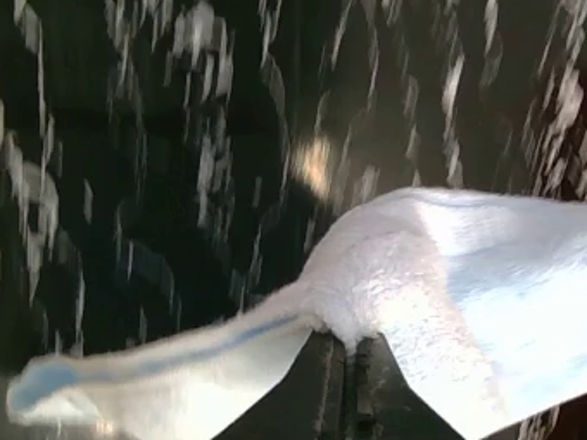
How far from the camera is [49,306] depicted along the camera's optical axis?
0.393 m

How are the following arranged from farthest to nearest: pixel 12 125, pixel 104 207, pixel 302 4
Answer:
pixel 302 4 → pixel 104 207 → pixel 12 125

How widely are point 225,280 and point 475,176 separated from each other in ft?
0.705

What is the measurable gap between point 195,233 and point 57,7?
5.75 inches

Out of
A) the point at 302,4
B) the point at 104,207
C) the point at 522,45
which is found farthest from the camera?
the point at 522,45

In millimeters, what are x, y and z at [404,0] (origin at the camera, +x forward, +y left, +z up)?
(464, -77, 151)

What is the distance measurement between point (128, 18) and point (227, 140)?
88mm

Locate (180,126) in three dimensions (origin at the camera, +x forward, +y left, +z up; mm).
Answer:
(410, 66, 55)

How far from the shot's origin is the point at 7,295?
0.383 meters

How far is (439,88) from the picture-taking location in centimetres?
48.9

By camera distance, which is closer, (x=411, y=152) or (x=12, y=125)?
(x=12, y=125)

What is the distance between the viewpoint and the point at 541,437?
1.990 feet

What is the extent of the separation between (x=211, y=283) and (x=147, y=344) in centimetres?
5.4

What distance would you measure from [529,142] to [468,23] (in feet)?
0.371

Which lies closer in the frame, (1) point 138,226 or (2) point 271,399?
(2) point 271,399

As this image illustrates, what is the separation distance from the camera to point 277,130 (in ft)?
1.434

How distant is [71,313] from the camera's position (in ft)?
1.310

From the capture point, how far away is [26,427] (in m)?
0.398

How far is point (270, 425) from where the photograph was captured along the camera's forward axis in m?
0.085

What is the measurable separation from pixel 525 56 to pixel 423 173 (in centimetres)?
13.2

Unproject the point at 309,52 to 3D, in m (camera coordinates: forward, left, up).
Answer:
(0.439, -0.012, 0.107)

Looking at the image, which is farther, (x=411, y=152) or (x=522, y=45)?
(x=522, y=45)

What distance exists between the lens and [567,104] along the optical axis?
0.550 metres
